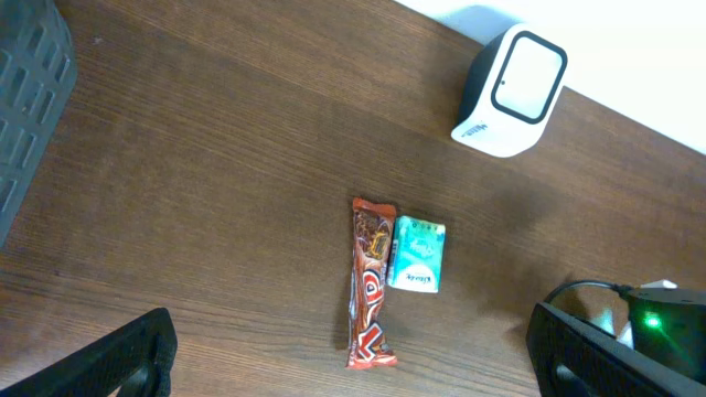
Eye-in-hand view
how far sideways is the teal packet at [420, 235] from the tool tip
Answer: 2.8 inches to the right
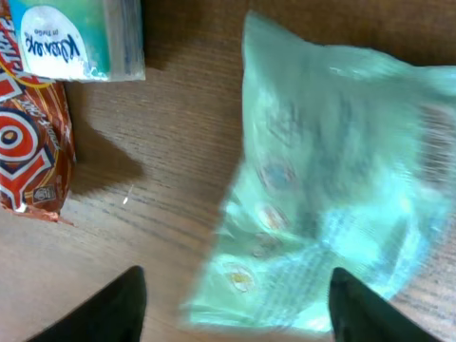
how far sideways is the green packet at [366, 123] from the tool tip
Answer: 1.7 inches to the right
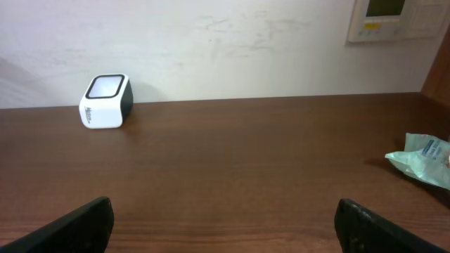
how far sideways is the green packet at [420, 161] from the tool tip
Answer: 11.1 inches to the right
